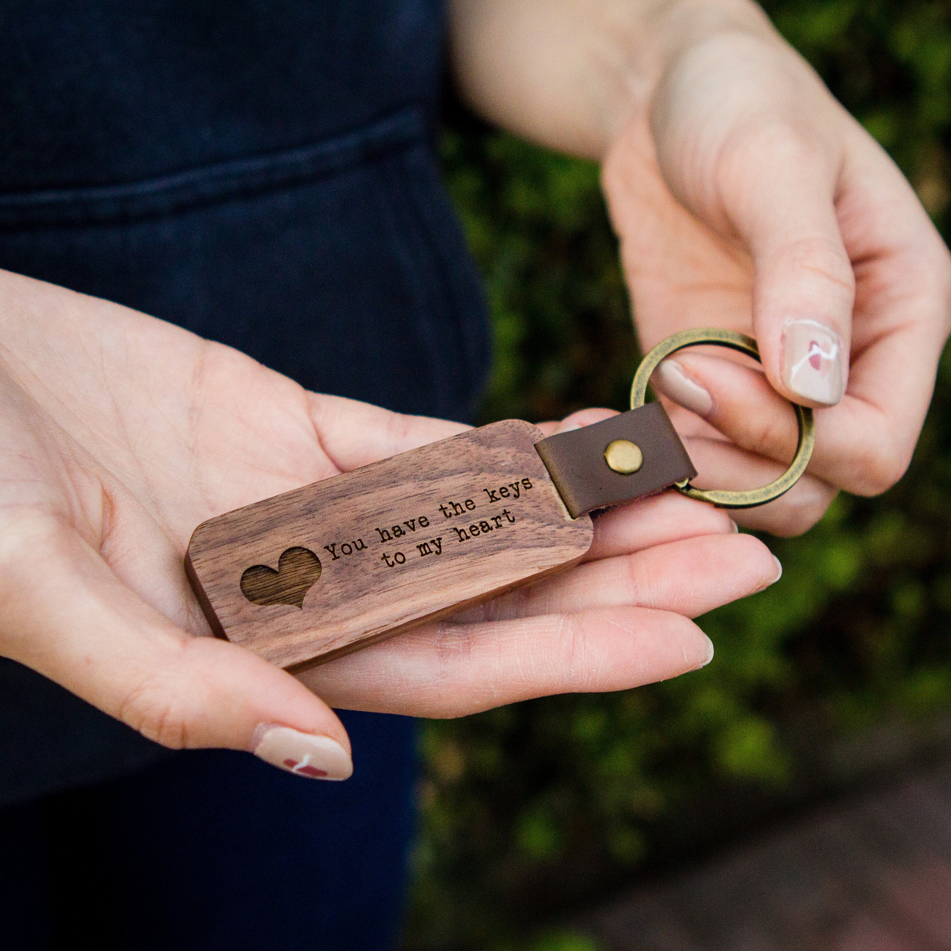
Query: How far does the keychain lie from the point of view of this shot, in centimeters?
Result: About 20 cm from the camera.
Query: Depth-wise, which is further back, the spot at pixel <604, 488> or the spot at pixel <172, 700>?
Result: The spot at pixel <604, 488> is further.
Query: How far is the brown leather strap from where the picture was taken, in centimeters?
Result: Somewhere near 20 cm.
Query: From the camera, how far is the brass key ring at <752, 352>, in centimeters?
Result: I'd estimate 22 cm.
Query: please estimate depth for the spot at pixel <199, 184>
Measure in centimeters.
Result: It's roughly 22 cm from the lens.
